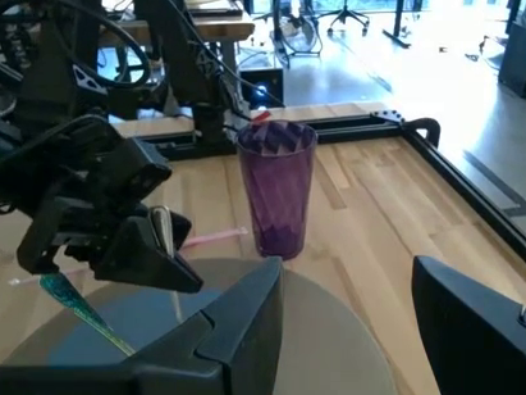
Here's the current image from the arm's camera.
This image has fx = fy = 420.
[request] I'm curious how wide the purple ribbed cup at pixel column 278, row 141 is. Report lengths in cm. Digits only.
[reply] 7.4
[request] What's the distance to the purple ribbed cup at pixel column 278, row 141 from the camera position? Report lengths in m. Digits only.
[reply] 0.495
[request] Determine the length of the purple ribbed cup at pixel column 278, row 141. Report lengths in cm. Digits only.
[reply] 16.5
